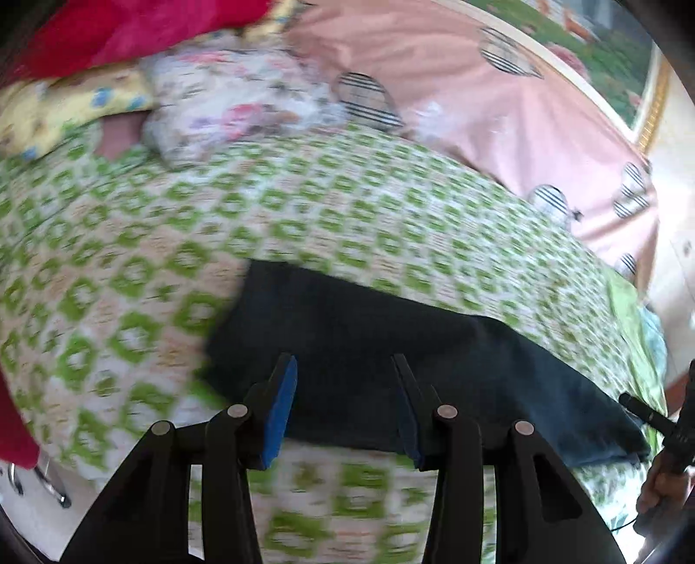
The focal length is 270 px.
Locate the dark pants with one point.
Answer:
(391, 347)

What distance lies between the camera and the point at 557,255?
1.599 feet

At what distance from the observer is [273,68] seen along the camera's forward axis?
1.217 ft

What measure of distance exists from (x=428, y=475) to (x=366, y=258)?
0.233 meters

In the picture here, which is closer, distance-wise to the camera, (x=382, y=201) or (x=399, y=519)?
(x=399, y=519)

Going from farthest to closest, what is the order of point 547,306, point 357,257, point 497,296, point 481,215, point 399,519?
point 481,215 > point 547,306 > point 497,296 > point 357,257 > point 399,519

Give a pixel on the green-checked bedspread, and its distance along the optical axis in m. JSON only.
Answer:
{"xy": [304, 226], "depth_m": 0.313}

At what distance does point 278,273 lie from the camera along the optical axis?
0.690ft

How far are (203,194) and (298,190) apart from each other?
0.132m

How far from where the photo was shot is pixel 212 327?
196 millimetres

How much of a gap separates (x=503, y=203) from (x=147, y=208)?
2.186 ft

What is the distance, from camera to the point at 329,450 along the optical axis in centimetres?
16.3

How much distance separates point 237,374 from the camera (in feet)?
0.559

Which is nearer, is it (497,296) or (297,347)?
(297,347)

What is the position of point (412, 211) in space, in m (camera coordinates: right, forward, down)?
(0.113, 0.409, -0.131)

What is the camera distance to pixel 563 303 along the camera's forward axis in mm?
397

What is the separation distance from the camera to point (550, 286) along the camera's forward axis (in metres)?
0.426

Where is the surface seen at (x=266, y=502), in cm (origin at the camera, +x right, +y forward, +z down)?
(-4.8, 12.8, 13.6)

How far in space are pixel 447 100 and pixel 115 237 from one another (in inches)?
25.04

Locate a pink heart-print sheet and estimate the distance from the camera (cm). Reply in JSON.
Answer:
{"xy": [500, 109], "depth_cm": 41.7}
